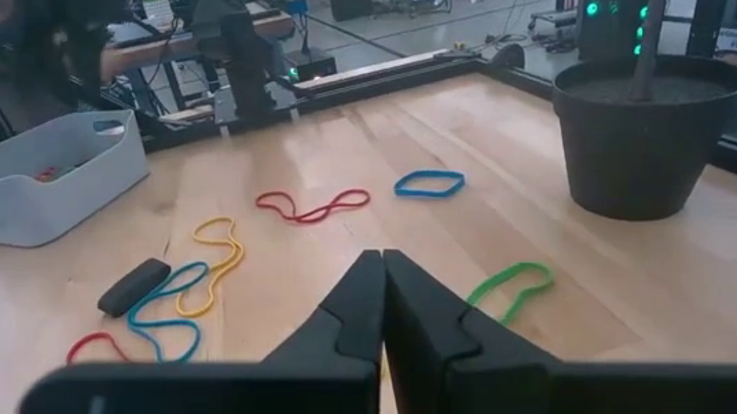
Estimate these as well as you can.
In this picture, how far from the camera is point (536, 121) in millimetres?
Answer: About 539 mm
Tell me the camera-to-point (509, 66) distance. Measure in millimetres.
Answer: About 689 mm
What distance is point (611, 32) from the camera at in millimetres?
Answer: About 3147 mm
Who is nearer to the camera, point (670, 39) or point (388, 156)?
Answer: Point (388, 156)
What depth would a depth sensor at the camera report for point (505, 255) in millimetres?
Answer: About 338 mm
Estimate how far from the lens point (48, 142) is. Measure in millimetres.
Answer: About 553 mm
